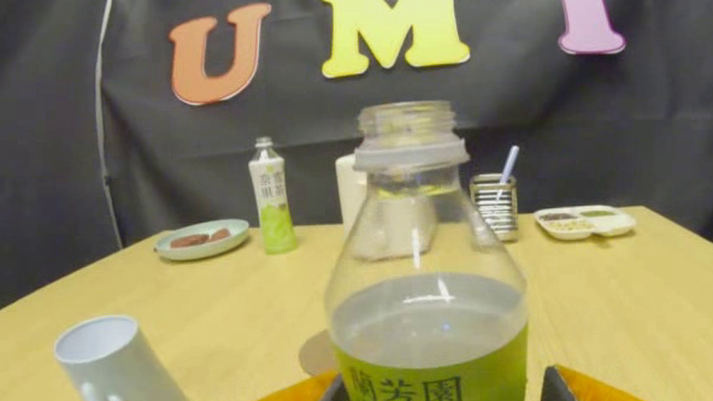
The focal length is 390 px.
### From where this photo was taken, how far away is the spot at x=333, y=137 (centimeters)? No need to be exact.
It's roughly 88 centimeters from the lens.

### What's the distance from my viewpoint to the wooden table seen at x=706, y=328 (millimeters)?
Close to 207 millimeters.

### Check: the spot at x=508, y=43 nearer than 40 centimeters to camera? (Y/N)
N

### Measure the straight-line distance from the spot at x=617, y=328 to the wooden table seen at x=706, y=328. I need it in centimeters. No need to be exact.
Roughly 9 centimeters in a straight line.

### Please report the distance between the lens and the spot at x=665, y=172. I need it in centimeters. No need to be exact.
Roughly 64 centimeters.

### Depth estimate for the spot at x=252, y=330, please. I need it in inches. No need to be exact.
I'd estimate 15 inches.

